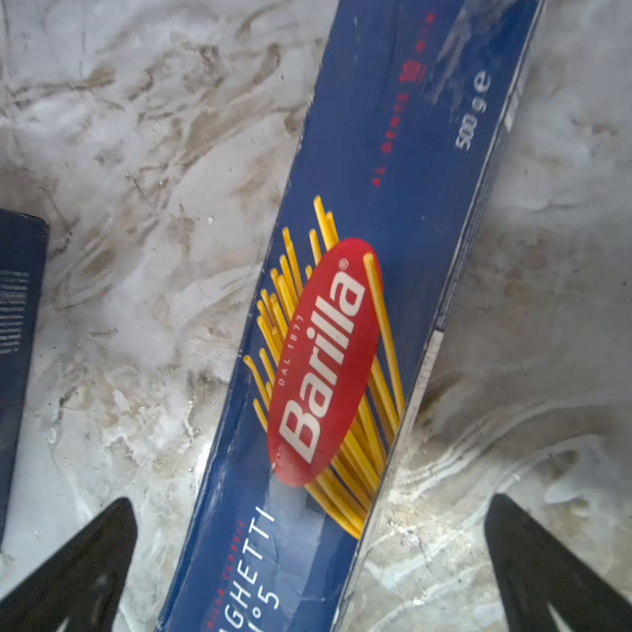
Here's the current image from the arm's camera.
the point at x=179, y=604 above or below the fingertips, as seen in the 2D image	Below.
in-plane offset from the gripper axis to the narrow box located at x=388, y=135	0.025 meters to the right / 0.084 meters up.
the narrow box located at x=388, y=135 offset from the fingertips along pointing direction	0.068 meters.
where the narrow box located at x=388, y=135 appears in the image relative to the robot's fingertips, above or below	Above.
